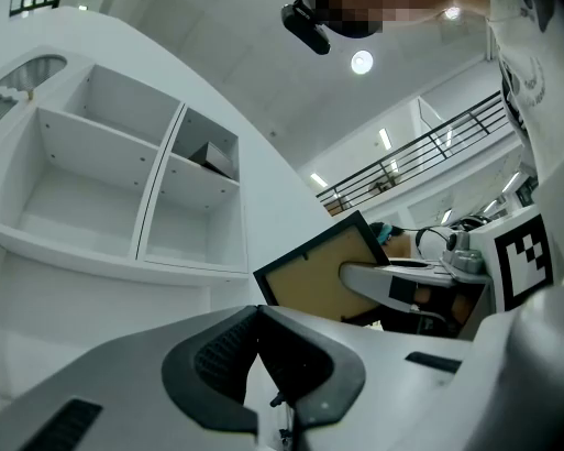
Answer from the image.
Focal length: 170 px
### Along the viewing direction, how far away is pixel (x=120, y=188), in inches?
Approximately 17.0 inches

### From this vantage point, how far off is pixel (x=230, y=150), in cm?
Approximately 77.4 centimetres

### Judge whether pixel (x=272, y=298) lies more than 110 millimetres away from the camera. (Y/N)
Y

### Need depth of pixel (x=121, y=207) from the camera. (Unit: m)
Approximately 0.422 metres

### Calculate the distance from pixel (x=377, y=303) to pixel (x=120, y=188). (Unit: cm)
Approximately 76.7 centimetres

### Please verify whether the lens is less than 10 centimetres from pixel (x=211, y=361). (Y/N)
Y

